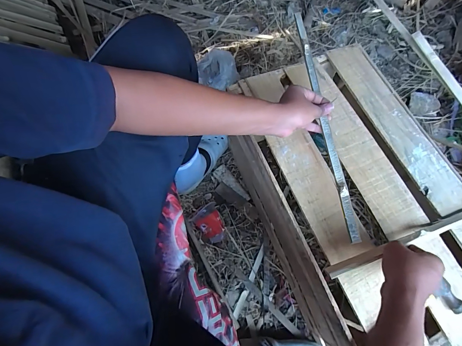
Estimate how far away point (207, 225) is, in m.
0.76
